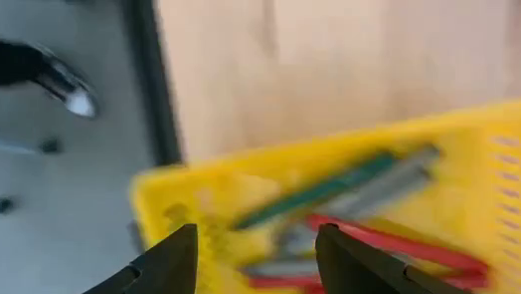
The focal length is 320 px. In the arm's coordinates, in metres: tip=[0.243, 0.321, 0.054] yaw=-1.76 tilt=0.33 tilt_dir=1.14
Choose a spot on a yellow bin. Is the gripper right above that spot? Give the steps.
Yellow bin: at (471, 149)
Where the gripper would land: (286, 189)
Gap right in the picture ≈ 0.077 m
Gap up in the picture ≈ 0.025 m
Picture right, in the arm's axes = (cos(yaw), sin(yaw)) = (cos(-1.76), sin(-1.76)) = (-0.188, -0.982)
Picture up, in the arm's axes = (-sin(yaw), cos(yaw)) = (0.982, -0.188)
Move = gap right × picture right + gap up × picture up = 0.077 × (-0.188, -0.982) + 0.025 × (0.982, -0.188) = (0.010, -0.080) m
New position = tip + move = (0.243, 0.321) + (0.010, -0.080) = (0.253, 0.241) m
Length of the move = √(0.010² + (-0.080)²) = 0.081 m
Lined up (within 0.02 m)? 0.081 ≥ 0.02, so no
